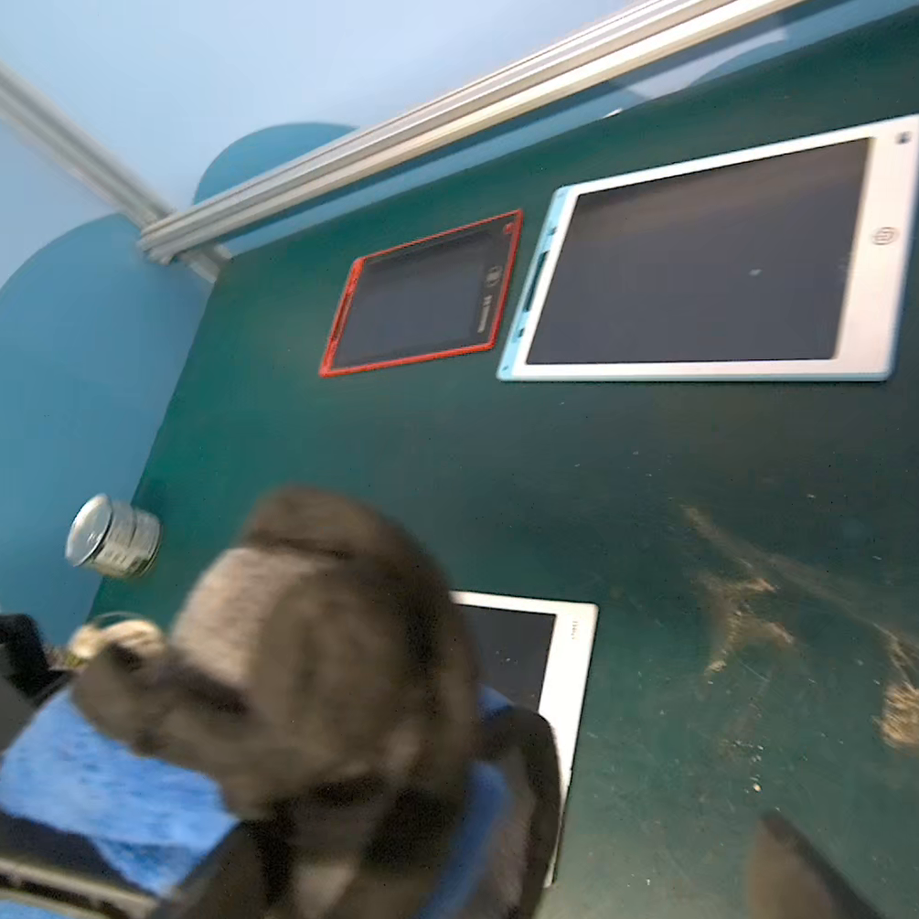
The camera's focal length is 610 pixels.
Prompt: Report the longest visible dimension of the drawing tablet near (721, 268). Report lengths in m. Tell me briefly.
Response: The overall length of the drawing tablet near (721, 268) works out to 0.286 m.

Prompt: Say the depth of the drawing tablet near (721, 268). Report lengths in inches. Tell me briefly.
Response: From the lens, the drawing tablet near (721, 268) is about 17.8 in away.

